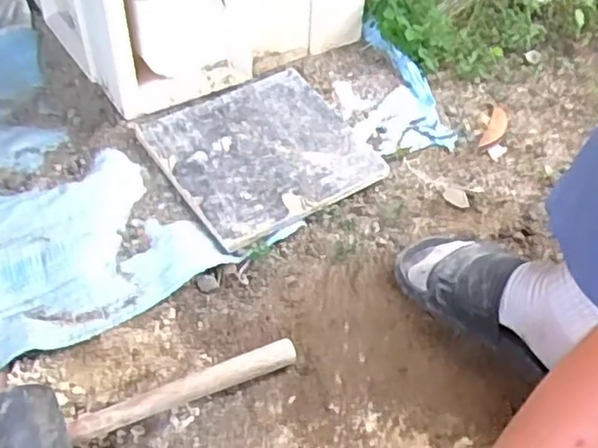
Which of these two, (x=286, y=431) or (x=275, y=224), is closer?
(x=286, y=431)

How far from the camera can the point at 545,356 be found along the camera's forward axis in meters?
0.646

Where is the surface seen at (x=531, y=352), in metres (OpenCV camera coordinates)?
(0.236, 0.130, 0.659)

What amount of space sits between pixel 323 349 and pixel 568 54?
75.8 cm

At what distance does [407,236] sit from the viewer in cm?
80.4

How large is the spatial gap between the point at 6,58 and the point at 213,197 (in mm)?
431

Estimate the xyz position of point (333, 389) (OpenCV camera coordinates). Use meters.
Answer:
(0.035, 0.167, 0.665)

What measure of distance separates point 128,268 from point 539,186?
0.546 meters

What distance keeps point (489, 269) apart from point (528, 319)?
70 millimetres

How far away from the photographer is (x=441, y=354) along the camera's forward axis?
0.695 meters

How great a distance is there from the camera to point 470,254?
71.2cm

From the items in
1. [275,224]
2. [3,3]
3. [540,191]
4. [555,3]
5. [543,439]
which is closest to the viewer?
[543,439]

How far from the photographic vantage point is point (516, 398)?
2.114ft

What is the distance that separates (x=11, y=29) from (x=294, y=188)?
0.525 meters

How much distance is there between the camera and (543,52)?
1133mm

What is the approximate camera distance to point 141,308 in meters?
0.719

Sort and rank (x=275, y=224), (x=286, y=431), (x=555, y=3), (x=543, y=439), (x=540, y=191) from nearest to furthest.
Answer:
(x=543, y=439), (x=286, y=431), (x=275, y=224), (x=540, y=191), (x=555, y=3)

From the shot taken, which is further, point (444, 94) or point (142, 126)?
point (444, 94)

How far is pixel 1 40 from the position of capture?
99.2 centimetres

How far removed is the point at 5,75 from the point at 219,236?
445mm

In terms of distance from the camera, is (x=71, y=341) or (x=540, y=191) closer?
(x=71, y=341)

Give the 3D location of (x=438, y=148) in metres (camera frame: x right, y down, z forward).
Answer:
(0.198, -0.108, 0.928)

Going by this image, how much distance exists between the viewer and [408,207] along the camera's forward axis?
0.838 m
